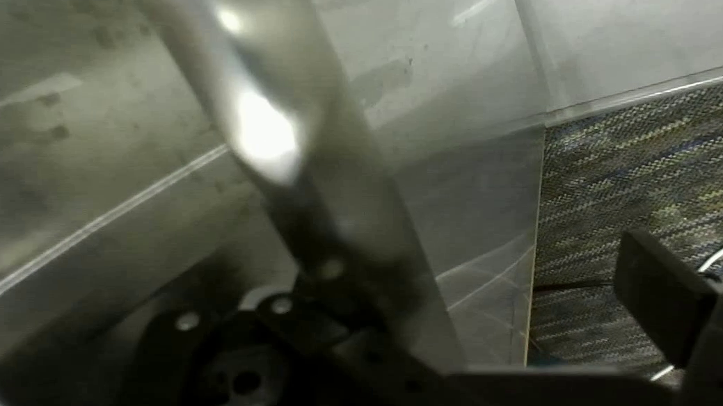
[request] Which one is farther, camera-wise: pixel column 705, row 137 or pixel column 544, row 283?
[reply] It would be pixel column 544, row 283.
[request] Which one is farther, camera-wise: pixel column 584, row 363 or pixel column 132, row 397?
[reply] It would be pixel column 584, row 363.
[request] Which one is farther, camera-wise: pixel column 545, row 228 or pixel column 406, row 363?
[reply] It would be pixel column 545, row 228.
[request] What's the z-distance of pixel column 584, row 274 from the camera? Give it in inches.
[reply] That's 40.3 inches.
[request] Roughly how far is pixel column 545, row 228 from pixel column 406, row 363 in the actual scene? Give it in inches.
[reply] Looks like 38.0 inches.
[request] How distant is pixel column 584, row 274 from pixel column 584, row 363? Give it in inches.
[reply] It comes to 10.7 inches.
